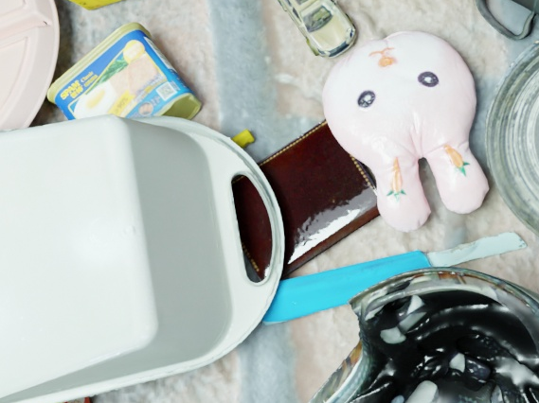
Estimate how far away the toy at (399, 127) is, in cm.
68.3
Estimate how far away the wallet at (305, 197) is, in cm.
71.1
